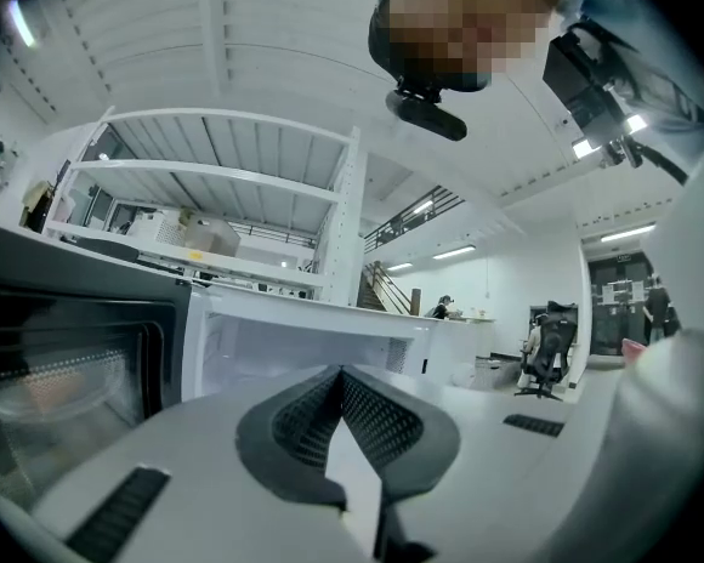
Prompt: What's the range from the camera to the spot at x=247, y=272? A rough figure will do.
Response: 67 cm

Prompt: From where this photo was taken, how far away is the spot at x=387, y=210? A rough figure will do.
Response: 603 cm

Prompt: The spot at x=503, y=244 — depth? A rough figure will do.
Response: 330 cm

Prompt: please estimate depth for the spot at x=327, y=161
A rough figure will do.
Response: 111 cm

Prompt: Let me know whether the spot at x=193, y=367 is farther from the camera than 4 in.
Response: yes

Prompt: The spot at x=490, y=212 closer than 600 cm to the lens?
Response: yes

